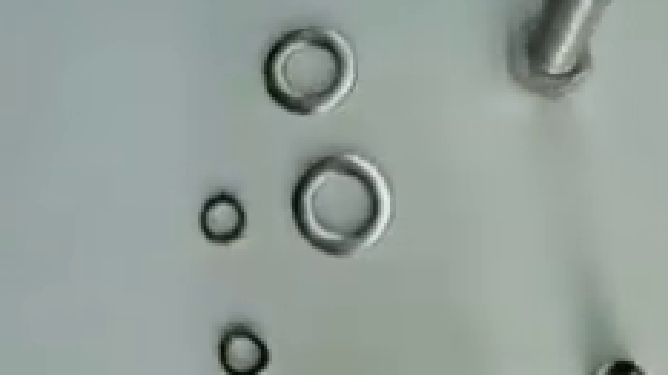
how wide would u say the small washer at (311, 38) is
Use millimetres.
35 millimeters or so.

